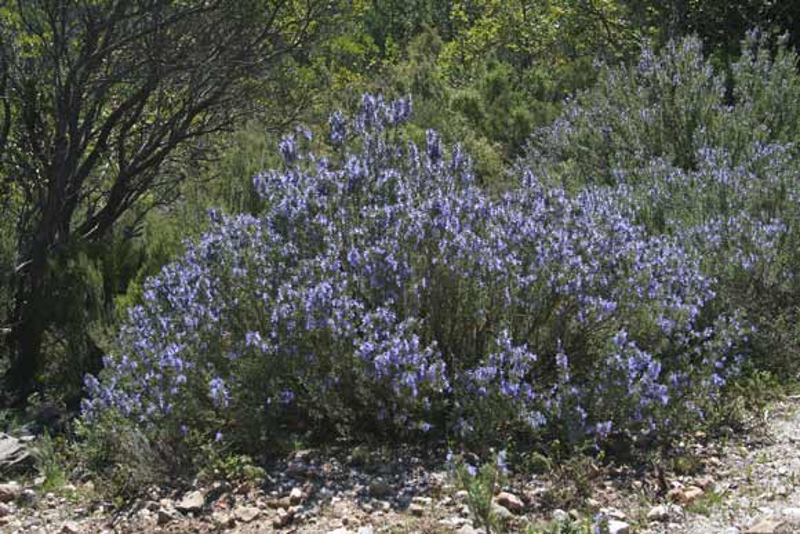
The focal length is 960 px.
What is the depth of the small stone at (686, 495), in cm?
358.5
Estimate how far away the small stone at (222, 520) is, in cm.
356.3
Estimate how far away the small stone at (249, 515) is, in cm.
359.0
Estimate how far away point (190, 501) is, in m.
3.717
